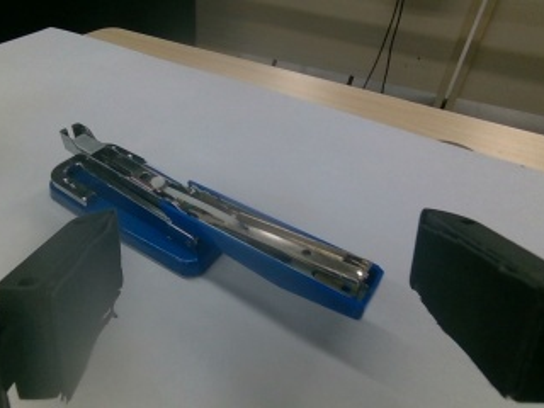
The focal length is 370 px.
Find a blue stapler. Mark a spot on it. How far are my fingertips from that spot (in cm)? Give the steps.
Where the fingertips would meet: pixel (261, 224), depth ≈ 11.2 cm
Blue stapler: pixel (184, 225), depth ≈ 19.6 cm
Ahead = object depth - fingertip depth = 19.6 - 11.2 = 8.4 cm
Right of the fingertips ≈ -3.4 cm
Down from the fingertips ≈ 0.5 cm
Straight-line distance = sqrt(ahead^2 + right^2 + down^2) = sqrt(8.4^2 + (-3.4)^2 + 0.5^2) = 9.1 cm
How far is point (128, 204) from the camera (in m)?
0.220
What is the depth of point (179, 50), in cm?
51.3
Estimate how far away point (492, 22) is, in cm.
110.0
